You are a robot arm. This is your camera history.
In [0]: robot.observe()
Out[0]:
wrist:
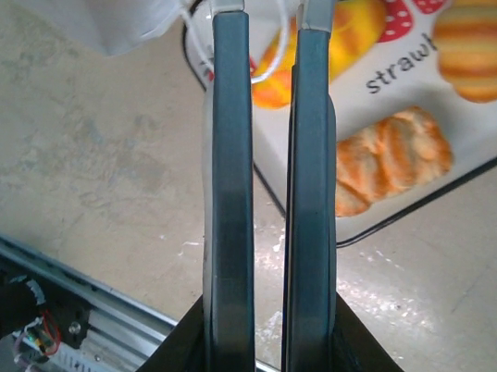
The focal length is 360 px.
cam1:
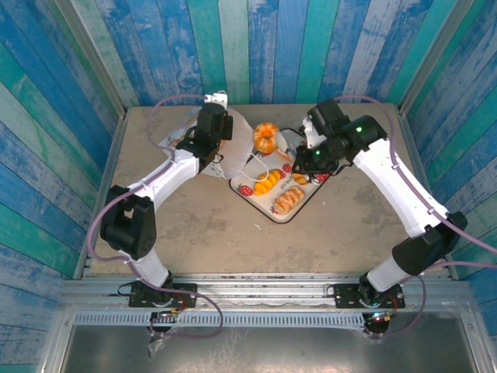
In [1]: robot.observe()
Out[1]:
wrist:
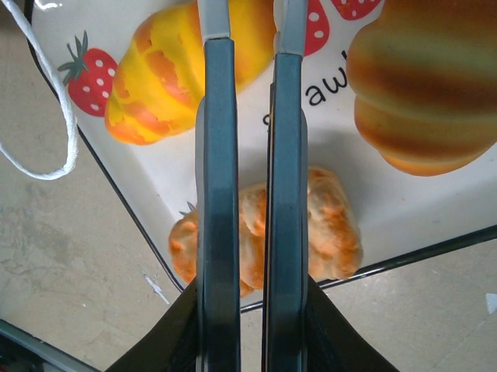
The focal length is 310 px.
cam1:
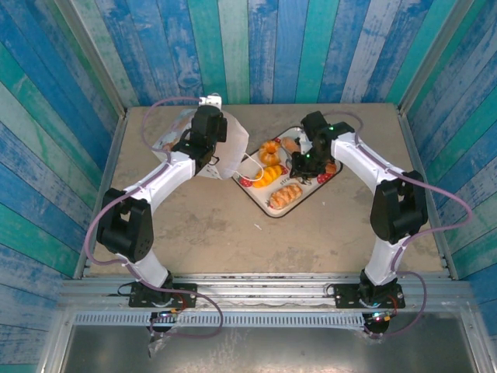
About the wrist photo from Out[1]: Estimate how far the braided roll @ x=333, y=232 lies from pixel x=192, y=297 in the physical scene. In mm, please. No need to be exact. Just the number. 86
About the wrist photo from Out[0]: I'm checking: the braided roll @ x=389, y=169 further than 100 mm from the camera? yes
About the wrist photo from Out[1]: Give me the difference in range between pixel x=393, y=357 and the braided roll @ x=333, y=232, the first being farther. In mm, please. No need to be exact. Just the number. 56
